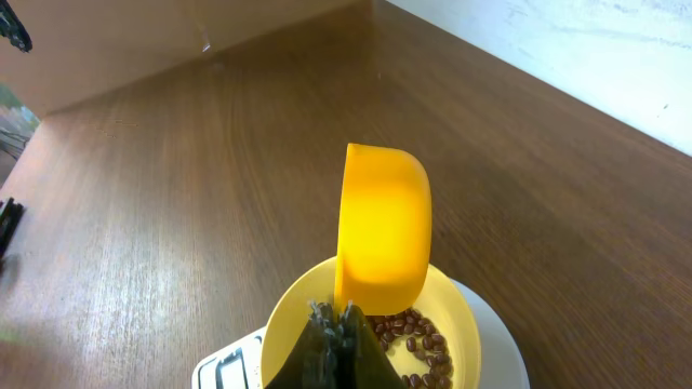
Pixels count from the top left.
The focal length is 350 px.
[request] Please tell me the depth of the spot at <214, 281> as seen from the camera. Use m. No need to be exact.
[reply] About 0.35 m
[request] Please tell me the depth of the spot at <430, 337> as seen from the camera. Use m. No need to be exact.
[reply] About 0.22 m
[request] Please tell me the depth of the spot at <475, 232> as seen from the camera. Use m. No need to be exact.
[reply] About 0.32 m
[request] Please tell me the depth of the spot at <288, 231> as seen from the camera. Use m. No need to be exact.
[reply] About 0.37 m
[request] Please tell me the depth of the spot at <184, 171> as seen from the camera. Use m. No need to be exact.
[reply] About 0.49 m
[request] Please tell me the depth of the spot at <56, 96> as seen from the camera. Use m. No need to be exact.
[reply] About 0.75 m
